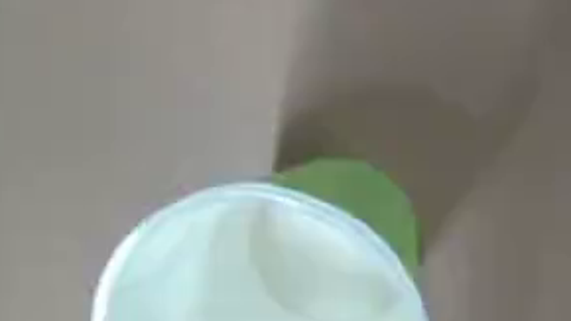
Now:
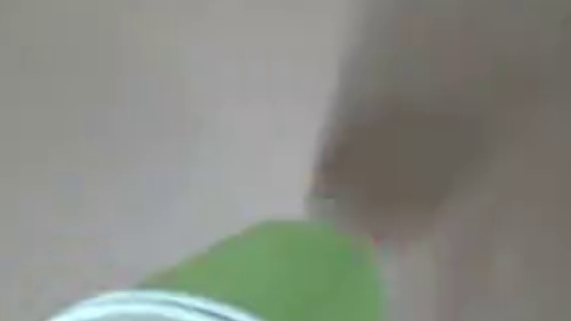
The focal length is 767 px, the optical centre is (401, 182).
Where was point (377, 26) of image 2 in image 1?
[523, 5]
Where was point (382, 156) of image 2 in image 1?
[538, 156]
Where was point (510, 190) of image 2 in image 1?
out of view
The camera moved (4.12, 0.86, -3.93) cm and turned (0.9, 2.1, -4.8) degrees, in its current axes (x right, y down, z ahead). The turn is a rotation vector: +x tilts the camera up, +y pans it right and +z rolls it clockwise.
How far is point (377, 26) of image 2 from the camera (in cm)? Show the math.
Same point in image 1: (523, 5)
Lens distortion: small
With the camera's turn undone = (523, 5) rotated by (-0.9, -2.1, 4.8) degrees = (508, 28)
Shift in x = 508 - 377 = 131 px
Pixels from centre = 508 - 401 = 107 px
Depth = (focal length · move right - pixels from centre · move ahead) / shift = (767 · 4.12 - 107 · (-3.93)) / 131 = (3160.04 - (-420.51)) / 131 = 3580.55 / 131 = 27.3 cm
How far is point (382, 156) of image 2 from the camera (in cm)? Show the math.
Same point in image 1: (538, 156)
Lens distortion: small
With the camera's turn undone = (538, 156) rotated by (-0.9, -2.1, 4.8) degrees = (510, 178)
Shift in x = 510 - 382 = 128 px
Pixels from centre = 510 - 401 = 109 px
Depth = (focal length · move right - pixels from centre · move ahead) / shift = (767 · 4.12 - 109 · (-3.93)) / 128 = (3160.04 - (-428.37)) / 128 = 3588.41 / 128 = 28.0 cm
